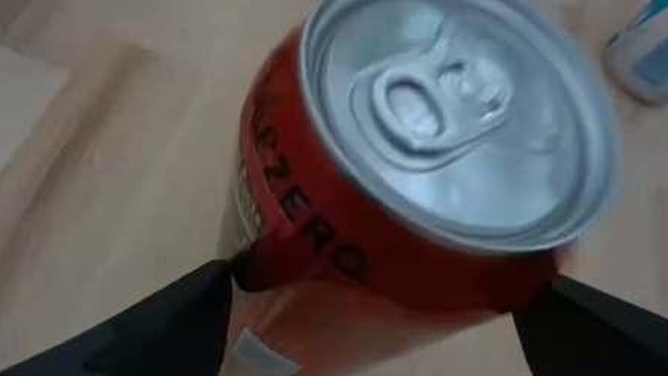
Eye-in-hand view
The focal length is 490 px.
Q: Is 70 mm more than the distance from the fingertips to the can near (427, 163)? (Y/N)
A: Y
